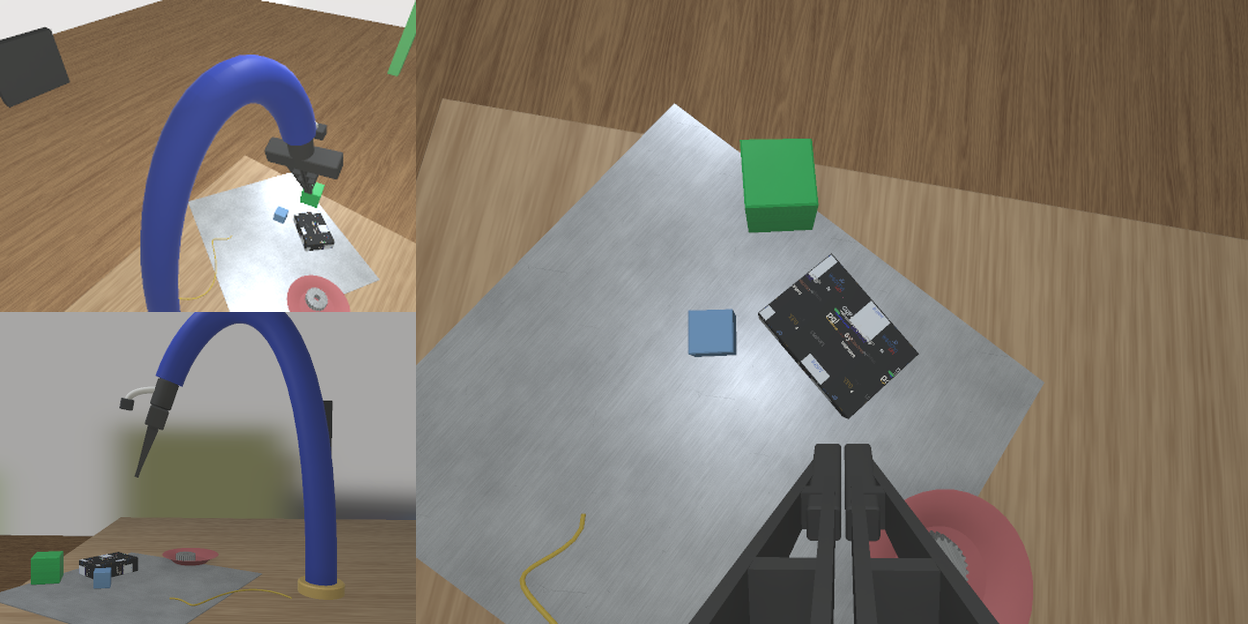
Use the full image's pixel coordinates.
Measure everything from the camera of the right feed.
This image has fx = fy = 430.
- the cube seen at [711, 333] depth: 31.9 cm
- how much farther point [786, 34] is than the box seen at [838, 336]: 97.4 cm
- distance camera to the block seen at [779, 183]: 32.2 cm
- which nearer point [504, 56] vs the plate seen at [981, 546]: the plate seen at [981, 546]
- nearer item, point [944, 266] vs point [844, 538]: point [844, 538]
